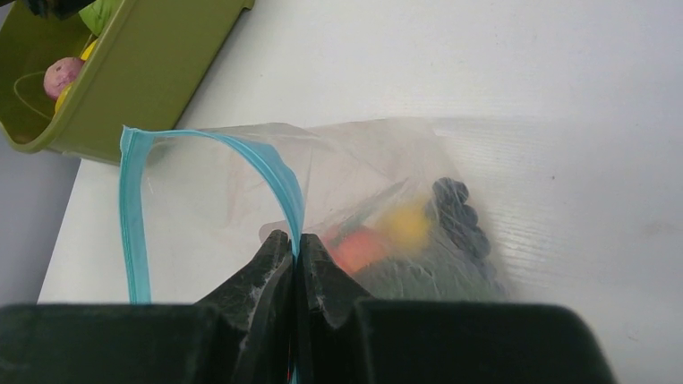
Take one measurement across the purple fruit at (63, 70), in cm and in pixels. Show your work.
Physical size ~ 6.8 cm
Edge pixels: (45, 91), (77, 57)
Apparent size = sqrt((77 - 45)**2 + (91 - 57)**2) = 47 px
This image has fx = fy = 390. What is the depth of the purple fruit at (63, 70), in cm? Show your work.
Depth = focal length * physical size / apparent size = 390 * 6.8 / 47 = 56.4 cm
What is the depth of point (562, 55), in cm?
33.3
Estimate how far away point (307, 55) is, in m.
0.477
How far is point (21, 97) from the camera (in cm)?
58.4
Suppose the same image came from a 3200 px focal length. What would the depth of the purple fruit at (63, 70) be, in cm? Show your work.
Depth = focal length * physical size / apparent size = 3200 * 6.8 / 47 = 463.0 cm
